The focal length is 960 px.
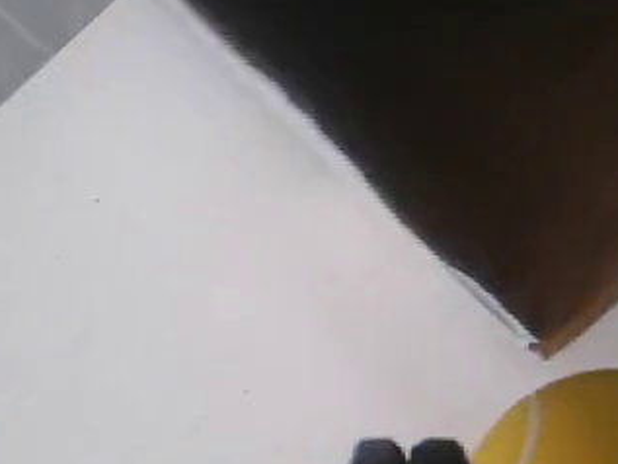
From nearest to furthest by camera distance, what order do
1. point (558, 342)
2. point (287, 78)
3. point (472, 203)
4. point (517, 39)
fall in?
point (287, 78) → point (558, 342) → point (472, 203) → point (517, 39)

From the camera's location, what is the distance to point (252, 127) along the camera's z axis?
0.309 m

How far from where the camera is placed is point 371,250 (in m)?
0.259

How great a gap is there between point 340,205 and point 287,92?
0.438ft

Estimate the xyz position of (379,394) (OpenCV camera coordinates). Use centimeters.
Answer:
(1.7, 4.0, 23.5)

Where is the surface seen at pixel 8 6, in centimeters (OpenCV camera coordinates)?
(-13.0, -9.8, 43.8)

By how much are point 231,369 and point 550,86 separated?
11.5 cm

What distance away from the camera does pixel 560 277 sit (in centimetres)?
21.7

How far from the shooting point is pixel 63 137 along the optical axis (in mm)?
354

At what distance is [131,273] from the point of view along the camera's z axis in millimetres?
300

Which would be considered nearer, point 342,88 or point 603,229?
point 342,88

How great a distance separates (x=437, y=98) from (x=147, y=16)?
0.143 metres

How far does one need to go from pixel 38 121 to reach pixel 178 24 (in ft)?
0.208

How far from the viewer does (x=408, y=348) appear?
23.8cm

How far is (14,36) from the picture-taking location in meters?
0.446

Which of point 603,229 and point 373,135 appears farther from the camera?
point 603,229

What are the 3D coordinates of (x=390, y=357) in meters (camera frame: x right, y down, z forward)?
(0.021, 0.032, 0.239)

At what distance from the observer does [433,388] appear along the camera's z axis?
0.228m

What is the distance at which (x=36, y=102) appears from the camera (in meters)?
0.373

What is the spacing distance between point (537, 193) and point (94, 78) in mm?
192

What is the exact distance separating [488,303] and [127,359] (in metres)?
0.127

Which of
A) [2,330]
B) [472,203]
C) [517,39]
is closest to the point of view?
[472,203]

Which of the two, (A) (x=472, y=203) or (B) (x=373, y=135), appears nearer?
(B) (x=373, y=135)
